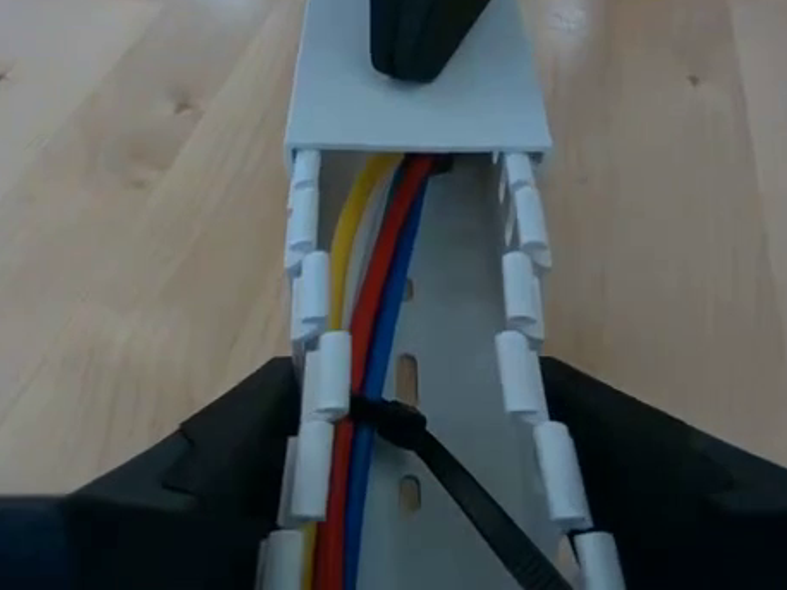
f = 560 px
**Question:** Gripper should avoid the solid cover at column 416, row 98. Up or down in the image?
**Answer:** down

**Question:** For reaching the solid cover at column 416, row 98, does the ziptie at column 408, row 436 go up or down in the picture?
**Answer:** up

